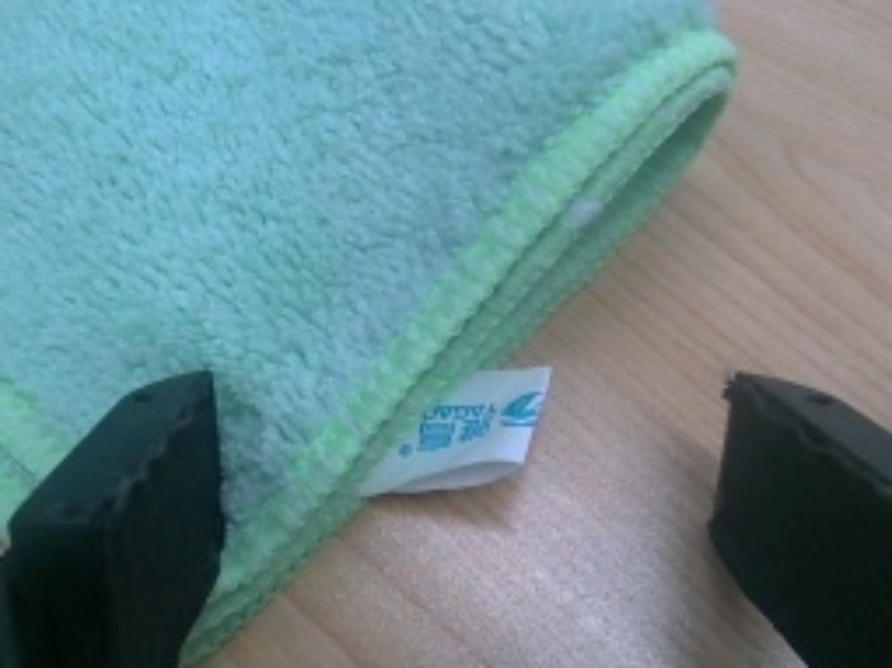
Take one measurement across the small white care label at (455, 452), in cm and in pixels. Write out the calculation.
True span ≈ 2.5 cm
Endpoints: (404, 493), (548, 381)
Apparent span = √((548 − 404)² + (493 − 381)²) = 182 px
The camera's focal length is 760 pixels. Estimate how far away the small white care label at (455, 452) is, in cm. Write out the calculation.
Distance = focal length × true span / apparent span = 760 × 2.5 / 182 = 10.4 cm
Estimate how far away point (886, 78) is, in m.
0.140
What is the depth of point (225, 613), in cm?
9.4
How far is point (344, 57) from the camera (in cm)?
9.3
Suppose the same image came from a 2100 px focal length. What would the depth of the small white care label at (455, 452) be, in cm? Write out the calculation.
Distance = focal length × true span / apparent span = 2100 × 2.5 / 182 = 28.8 cm
